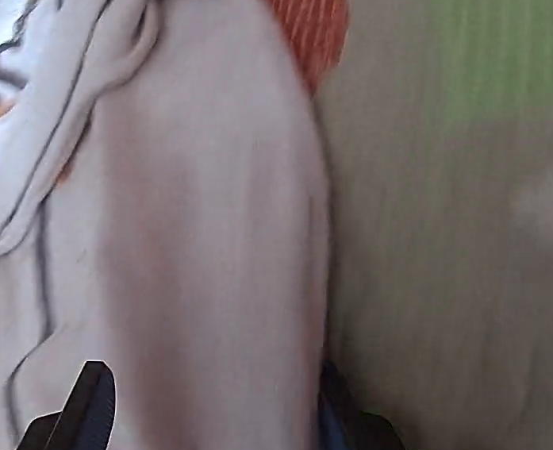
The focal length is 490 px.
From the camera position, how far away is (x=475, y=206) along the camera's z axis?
3.86 inches

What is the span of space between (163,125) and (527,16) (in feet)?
0.453

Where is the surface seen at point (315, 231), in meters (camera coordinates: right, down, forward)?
(0.010, 0.002, 0.127)

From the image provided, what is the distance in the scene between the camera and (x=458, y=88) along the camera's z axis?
0.106 meters

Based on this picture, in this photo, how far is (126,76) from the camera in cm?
20.7

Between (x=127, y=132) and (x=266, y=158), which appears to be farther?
(x=127, y=132)

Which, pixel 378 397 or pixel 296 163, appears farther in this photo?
pixel 296 163

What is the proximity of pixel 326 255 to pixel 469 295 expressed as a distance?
41 millimetres

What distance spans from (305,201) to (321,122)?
0.94 inches

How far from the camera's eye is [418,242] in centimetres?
10.6

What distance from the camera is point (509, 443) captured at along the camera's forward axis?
80 mm

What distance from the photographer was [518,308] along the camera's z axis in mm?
87

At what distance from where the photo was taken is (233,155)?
0.155m

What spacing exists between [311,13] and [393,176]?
0.222 ft

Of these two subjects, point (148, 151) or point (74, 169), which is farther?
point (74, 169)

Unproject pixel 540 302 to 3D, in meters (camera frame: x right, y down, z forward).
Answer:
(0.051, 0.014, 0.084)

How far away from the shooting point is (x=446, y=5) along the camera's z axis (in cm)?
11.1

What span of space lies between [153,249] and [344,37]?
0.313 ft

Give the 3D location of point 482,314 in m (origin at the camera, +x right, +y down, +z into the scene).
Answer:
(0.042, 0.017, 0.092)

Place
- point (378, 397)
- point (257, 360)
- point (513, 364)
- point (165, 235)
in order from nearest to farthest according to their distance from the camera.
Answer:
point (513, 364)
point (378, 397)
point (257, 360)
point (165, 235)

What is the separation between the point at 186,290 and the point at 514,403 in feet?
0.346

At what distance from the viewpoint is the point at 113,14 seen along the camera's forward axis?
0.696ft

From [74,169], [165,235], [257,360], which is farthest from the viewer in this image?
[74,169]
